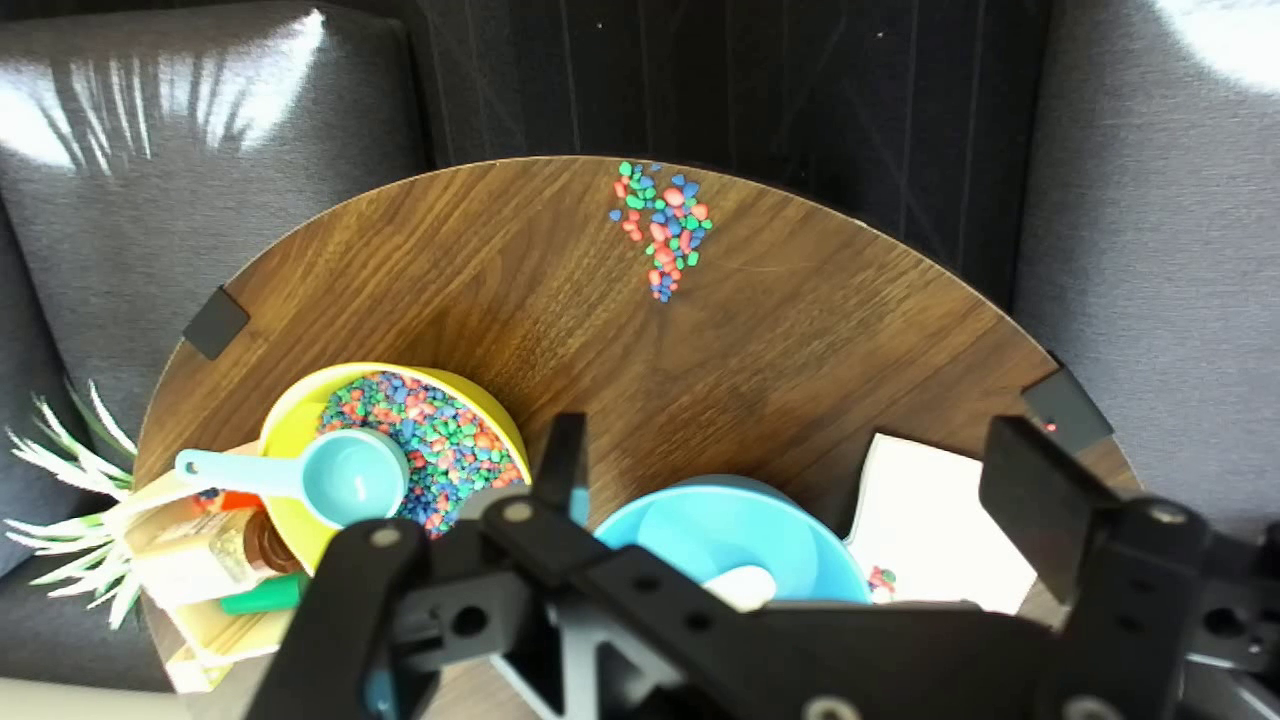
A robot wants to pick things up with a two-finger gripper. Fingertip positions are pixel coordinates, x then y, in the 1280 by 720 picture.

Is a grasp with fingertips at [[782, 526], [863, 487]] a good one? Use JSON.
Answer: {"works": true}

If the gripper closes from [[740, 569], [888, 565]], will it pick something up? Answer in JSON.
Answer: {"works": true}

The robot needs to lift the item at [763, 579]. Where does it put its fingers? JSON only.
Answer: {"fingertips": [[727, 547], [834, 487]]}

